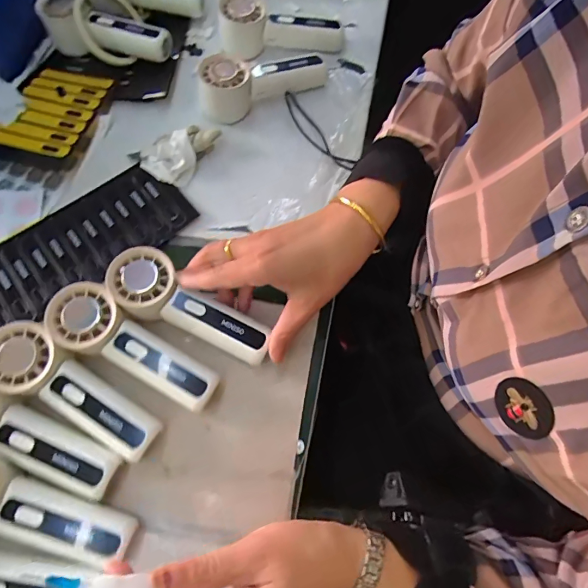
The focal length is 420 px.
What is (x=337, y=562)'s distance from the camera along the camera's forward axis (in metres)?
0.275

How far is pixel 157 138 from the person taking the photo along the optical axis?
0.494 metres

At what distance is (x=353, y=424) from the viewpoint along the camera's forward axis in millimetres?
476

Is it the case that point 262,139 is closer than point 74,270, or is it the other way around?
point 74,270

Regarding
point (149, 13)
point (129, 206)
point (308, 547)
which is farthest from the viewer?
point (149, 13)

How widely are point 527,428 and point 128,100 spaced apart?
1.762 feet

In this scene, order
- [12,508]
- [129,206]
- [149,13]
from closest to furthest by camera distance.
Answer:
1. [12,508]
2. [129,206]
3. [149,13]

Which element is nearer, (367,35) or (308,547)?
(308,547)

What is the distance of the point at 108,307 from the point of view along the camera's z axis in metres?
0.368

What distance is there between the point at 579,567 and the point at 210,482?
0.924 feet

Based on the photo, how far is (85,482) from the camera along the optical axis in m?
0.329

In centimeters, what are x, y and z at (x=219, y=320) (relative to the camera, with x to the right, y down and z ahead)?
(-6.6, 2.4, 37.9)

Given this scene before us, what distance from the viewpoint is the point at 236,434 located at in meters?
0.376

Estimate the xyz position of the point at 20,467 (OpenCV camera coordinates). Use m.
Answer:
(-0.217, 0.138, 0.336)

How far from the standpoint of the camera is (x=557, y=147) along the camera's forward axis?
224 mm

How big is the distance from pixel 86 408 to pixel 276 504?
0.579 feet

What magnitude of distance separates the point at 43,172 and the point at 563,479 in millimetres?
542

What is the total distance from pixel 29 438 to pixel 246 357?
183 millimetres

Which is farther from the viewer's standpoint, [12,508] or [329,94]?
[329,94]

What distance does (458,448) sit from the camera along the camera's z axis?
0.429 m

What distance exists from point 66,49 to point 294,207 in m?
0.379

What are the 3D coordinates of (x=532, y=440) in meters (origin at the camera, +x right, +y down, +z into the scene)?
(0.134, 0.083, 0.239)

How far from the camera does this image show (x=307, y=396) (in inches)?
15.21
